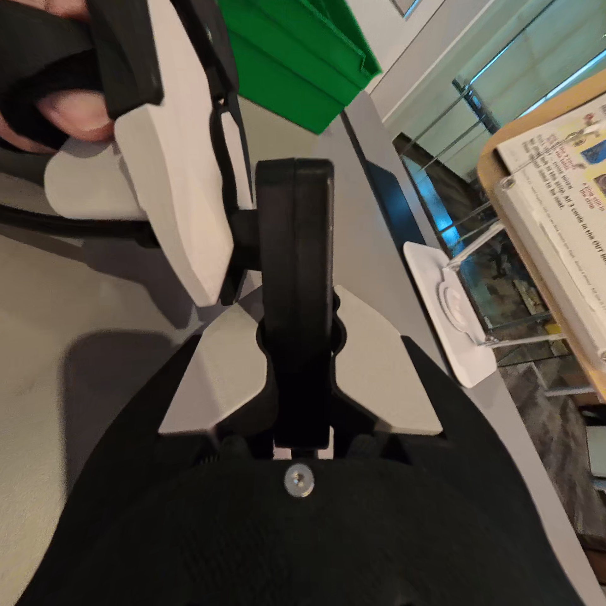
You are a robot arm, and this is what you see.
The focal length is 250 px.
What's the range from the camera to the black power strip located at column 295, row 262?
About 8.4cm.

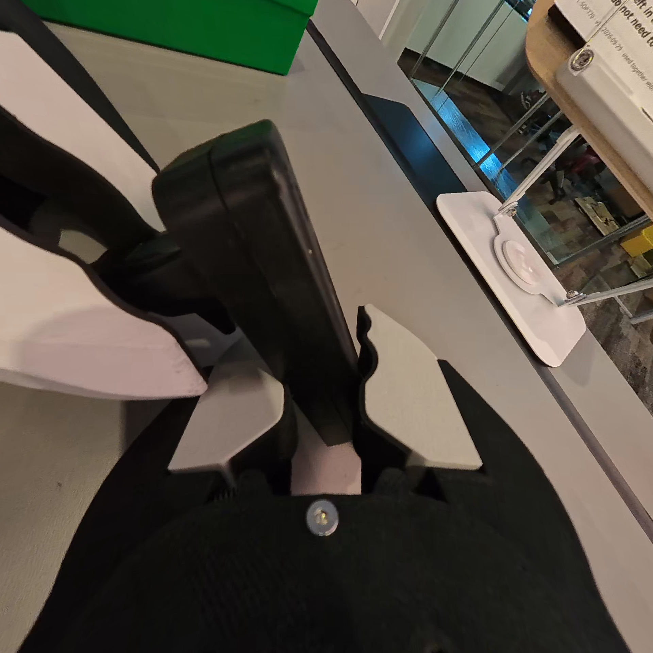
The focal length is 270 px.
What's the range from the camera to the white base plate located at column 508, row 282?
About 31.0cm.

